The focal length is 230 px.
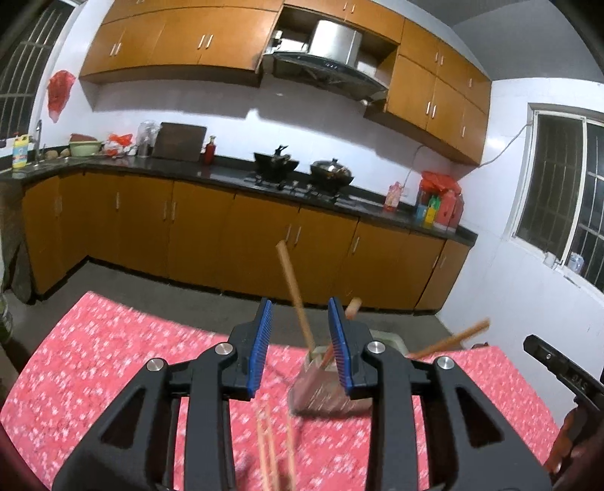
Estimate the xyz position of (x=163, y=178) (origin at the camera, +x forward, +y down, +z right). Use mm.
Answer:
(1136, -388, -793)

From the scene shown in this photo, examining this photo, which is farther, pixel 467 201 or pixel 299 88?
pixel 467 201

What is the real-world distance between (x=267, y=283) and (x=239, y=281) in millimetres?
185

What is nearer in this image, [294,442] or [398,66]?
[294,442]

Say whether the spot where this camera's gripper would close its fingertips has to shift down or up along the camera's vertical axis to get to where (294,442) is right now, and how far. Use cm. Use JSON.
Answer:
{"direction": "down", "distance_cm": 24.2}

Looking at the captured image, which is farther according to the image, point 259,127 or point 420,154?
point 420,154

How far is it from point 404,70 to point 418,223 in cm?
119.7

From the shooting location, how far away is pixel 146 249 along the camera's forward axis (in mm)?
1274

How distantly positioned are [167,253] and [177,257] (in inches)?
2.79

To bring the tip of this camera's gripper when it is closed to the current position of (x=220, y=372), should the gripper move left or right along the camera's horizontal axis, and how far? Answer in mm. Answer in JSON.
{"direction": "left", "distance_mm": 27}

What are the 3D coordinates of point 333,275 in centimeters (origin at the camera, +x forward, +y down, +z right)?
(154.2, 19.9, 21.3)

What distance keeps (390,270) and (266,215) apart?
95.7 centimetres

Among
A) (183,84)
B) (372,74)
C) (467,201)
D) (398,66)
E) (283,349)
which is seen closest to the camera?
(283,349)

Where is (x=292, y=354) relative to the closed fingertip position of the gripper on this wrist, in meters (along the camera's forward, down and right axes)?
(0.280, 0.172, -0.017)

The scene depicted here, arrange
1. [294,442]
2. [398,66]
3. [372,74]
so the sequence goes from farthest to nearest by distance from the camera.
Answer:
[372,74] > [398,66] > [294,442]

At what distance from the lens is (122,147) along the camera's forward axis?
1.361 meters

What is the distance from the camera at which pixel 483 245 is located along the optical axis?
1528 millimetres

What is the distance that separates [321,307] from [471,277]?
4.367 feet

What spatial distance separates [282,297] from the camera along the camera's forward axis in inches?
61.24

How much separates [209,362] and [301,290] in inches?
59.29

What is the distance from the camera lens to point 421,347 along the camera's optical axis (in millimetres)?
1453

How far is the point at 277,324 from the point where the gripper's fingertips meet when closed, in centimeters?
135.3

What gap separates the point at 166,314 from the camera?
1.154 meters

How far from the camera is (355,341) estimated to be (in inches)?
3.35

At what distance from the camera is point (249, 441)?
22.5 cm

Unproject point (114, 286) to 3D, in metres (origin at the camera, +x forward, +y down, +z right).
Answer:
(1.168, 0.271, -1.242)

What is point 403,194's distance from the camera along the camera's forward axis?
199.4cm
